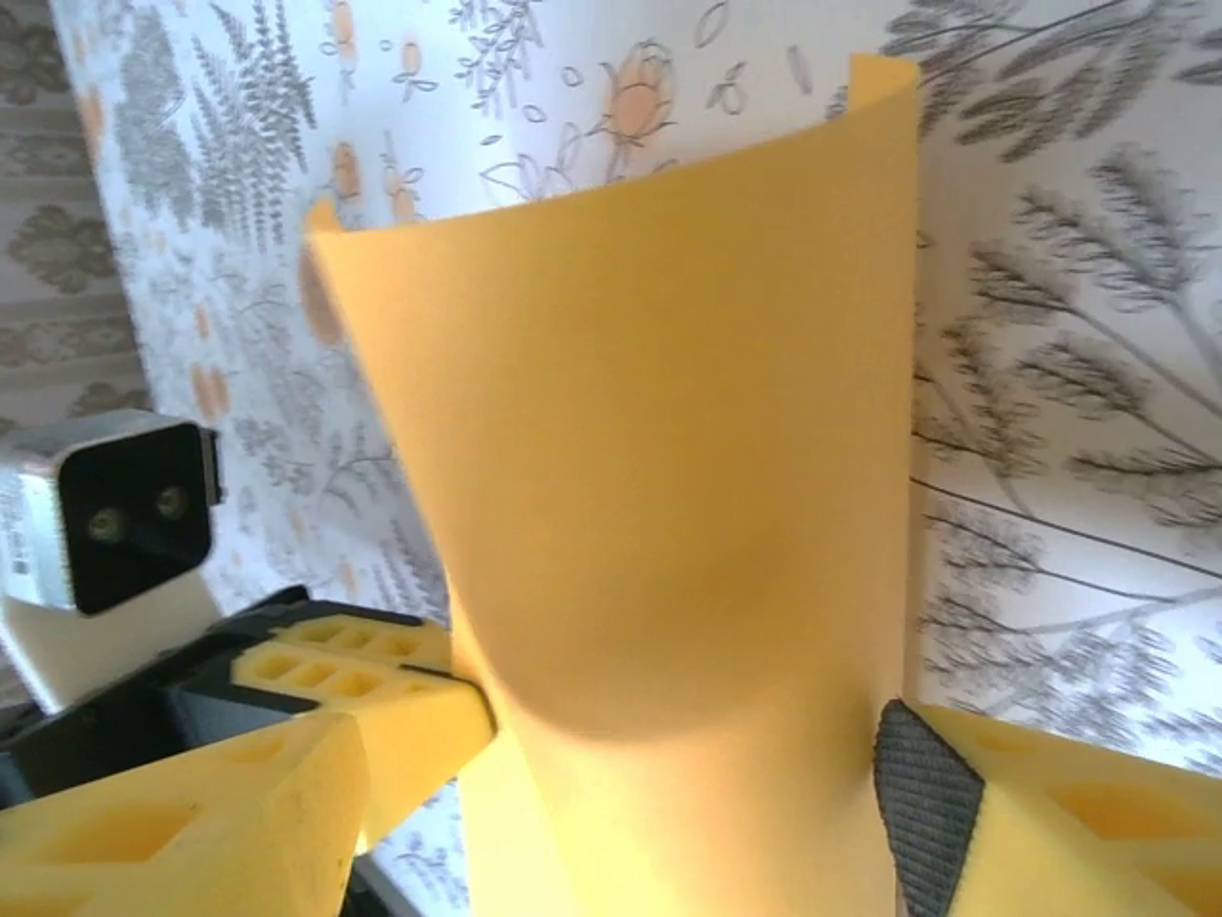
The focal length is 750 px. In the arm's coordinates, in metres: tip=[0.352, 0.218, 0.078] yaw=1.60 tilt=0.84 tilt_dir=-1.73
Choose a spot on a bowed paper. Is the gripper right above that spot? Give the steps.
Bowed paper: at (650, 497)
Where the gripper would land: (652, 725)
Gap right in the picture ≈ 0.003 m
Gap up in the picture ≈ 0.033 m
Picture right, in the arm's axes = (cos(yaw), sin(yaw)) = (cos(1.60), sin(1.60)) = (-0.029, 1.000)
Picture up, in the arm's axes = (-sin(yaw), cos(yaw)) = (-1.000, -0.029)
Move = gap right · picture right + gap up · picture up = 0.003 · (-0.029, 1.000) + 0.033 · (-1.000, -0.029) = (-0.033, 0.002) m
Target = tip + move = (0.352, 0.218) + (-0.033, 0.002) = (0.319, 0.220) m
Distance to move = √((-0.033)² + 0.002²) = 0.033 m
Lined up (within 0.02 m)? 0.033 ≥ 0.02, so no
